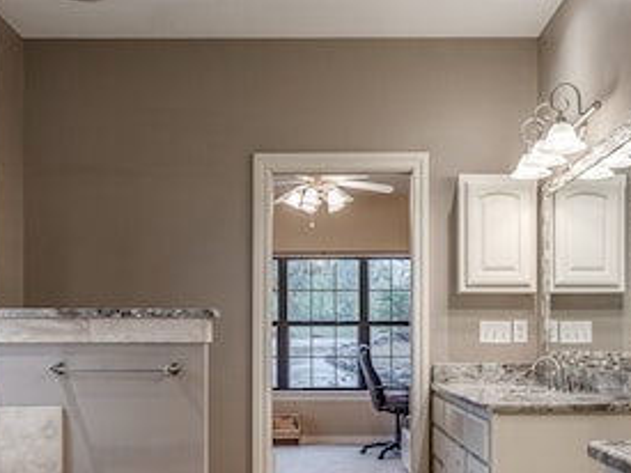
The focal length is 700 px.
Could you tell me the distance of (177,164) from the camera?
3.94 meters

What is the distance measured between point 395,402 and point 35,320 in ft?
14.3

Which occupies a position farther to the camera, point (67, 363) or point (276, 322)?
point (276, 322)

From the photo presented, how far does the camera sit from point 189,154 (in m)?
3.94

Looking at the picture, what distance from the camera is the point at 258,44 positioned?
4.01 metres

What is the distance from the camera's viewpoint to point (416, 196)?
385 cm

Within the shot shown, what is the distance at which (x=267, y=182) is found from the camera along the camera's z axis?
3.91 metres

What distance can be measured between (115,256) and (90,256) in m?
0.14

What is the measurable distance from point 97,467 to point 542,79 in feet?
9.61

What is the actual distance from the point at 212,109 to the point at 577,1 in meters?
1.90

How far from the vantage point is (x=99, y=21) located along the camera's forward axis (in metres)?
3.86

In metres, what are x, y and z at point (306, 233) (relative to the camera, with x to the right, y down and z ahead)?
(-0.10, -0.01, 7.88)

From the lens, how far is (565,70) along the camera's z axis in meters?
3.48

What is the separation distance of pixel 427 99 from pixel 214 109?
1.16 m

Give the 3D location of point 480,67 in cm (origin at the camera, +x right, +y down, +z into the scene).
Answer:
(90, -89, 395)

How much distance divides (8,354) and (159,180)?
145cm

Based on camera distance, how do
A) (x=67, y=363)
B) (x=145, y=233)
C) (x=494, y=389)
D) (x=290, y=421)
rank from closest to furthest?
(x=67, y=363), (x=494, y=389), (x=145, y=233), (x=290, y=421)

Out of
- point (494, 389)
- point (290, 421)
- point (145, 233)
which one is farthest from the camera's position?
point (290, 421)

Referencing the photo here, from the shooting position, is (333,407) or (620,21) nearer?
(620,21)

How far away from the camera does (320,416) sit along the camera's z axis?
767 centimetres

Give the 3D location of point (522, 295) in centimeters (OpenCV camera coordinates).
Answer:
(111, 32, 373)

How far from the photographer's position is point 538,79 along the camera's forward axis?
3.92m
